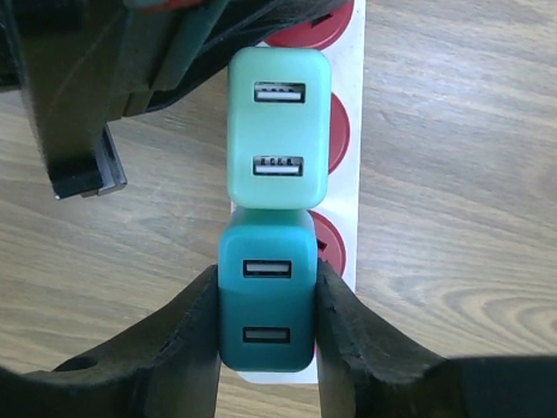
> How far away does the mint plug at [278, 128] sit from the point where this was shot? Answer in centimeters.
11.2
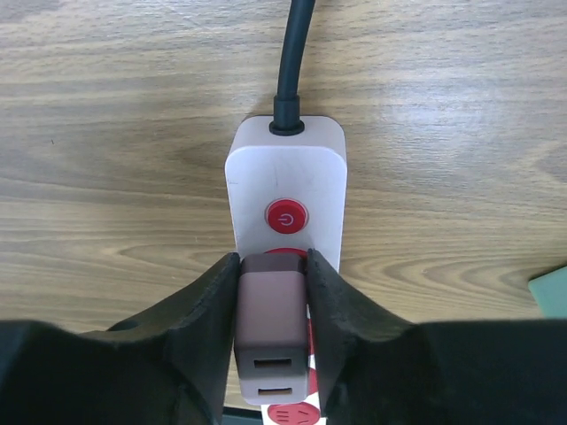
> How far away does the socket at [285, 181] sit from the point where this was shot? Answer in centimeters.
13.3
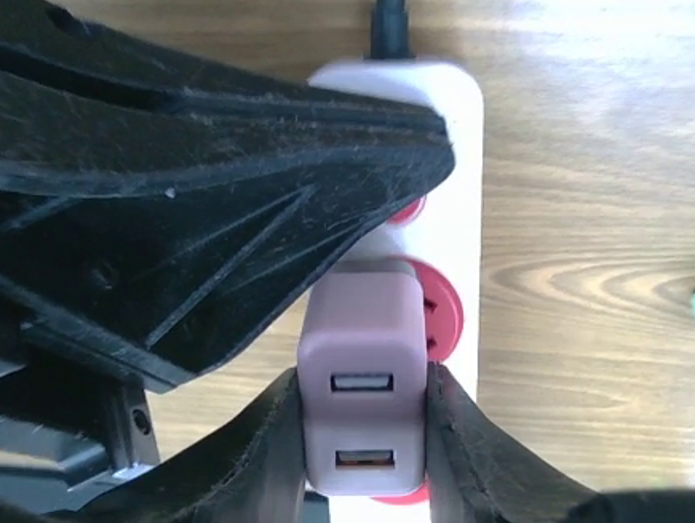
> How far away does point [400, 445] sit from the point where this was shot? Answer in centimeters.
13.1
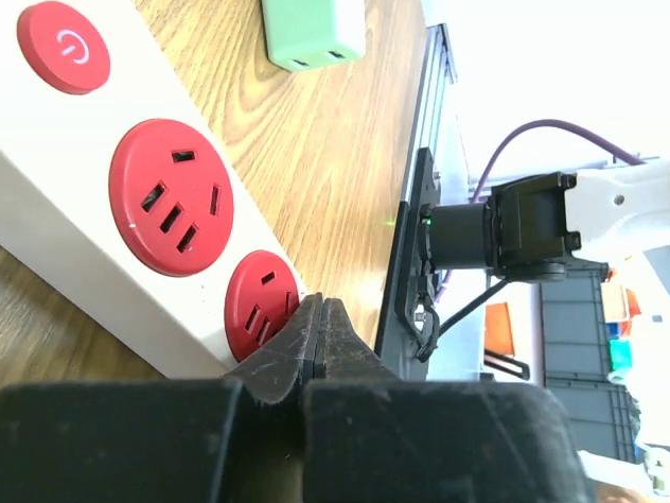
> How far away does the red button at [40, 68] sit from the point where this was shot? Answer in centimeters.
6.9
